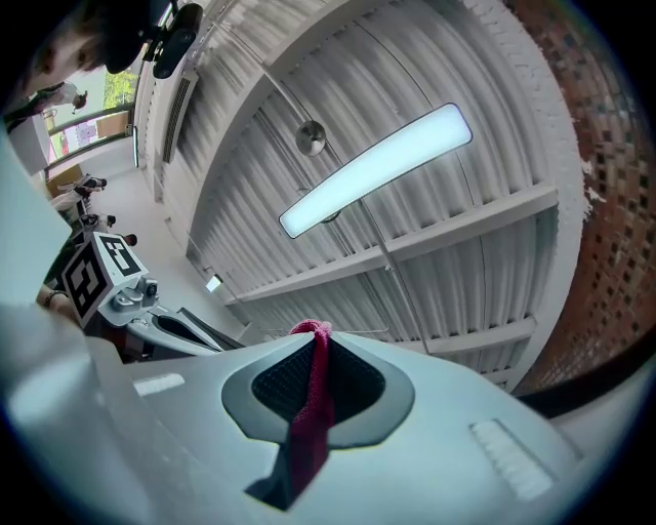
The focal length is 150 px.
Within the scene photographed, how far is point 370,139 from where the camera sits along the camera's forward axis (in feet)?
2.820

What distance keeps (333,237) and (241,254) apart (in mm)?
1646

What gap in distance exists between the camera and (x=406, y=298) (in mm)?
1152

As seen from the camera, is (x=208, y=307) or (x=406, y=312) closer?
(x=406, y=312)

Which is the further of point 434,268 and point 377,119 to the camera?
point 434,268

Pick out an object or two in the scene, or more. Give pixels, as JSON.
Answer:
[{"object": "pink cloth", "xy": [311, 400]}]

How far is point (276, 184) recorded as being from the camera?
1341 mm

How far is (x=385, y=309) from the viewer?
1.633 m

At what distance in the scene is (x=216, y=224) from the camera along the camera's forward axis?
7.033 ft

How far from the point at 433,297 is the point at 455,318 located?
1.408 ft

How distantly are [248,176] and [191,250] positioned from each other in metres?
3.108

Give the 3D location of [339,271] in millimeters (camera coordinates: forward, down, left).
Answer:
(1354, 102, -137)

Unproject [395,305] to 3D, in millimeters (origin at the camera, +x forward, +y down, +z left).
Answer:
(1546, 488, -761)

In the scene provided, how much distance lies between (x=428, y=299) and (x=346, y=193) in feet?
4.331

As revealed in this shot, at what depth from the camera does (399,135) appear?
1.630 ft

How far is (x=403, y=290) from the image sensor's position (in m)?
1.125

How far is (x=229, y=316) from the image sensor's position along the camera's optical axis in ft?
11.387

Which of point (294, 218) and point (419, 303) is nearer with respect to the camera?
point (294, 218)
